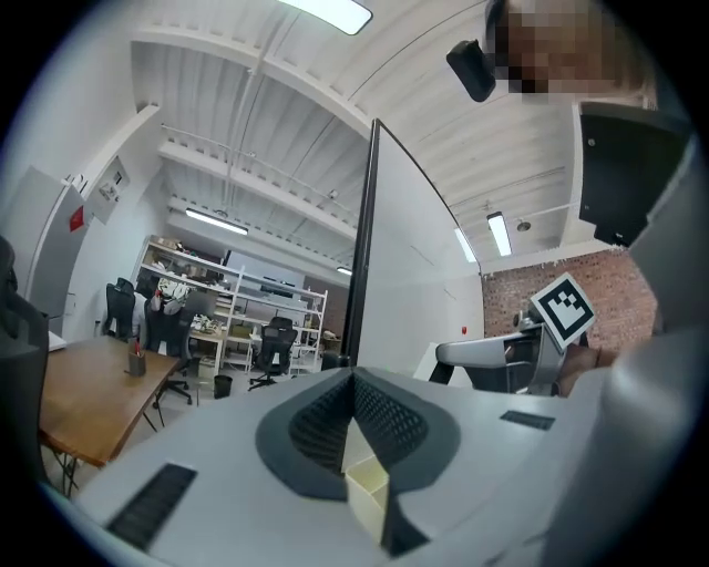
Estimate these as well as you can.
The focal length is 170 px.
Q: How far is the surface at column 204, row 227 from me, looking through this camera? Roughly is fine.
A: 322 cm
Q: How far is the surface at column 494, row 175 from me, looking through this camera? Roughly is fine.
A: 163 cm
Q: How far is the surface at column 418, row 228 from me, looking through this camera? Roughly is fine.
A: 43 cm
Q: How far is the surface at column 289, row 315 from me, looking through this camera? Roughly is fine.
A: 510 cm
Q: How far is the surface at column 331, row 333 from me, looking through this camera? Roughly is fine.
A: 622 cm
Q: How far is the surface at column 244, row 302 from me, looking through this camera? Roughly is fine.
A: 430 cm
